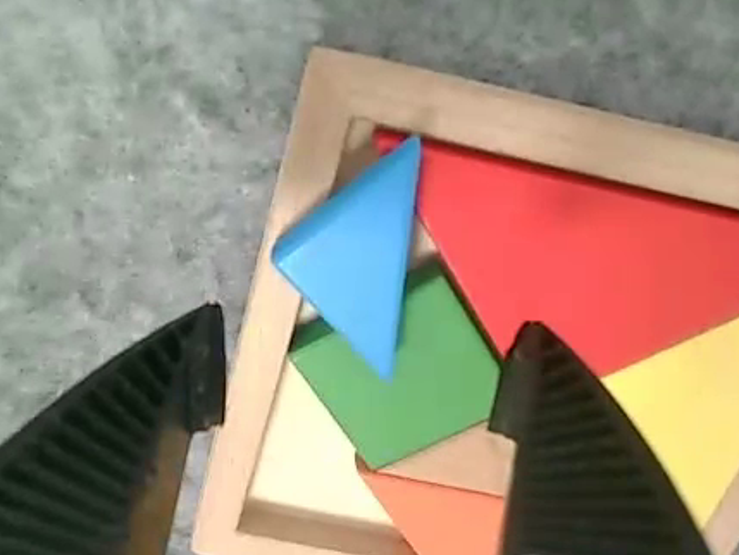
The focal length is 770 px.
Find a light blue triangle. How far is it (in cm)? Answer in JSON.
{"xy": [359, 249], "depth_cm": 14.3}
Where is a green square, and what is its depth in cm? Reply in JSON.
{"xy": [424, 392], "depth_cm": 16.1}
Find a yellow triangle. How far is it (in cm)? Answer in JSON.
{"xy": [717, 400], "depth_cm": 16.1}
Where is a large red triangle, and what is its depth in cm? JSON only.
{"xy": [579, 252], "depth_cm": 14.8}
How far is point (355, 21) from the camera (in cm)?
14.2
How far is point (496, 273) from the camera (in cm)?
15.1
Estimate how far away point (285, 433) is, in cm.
17.7
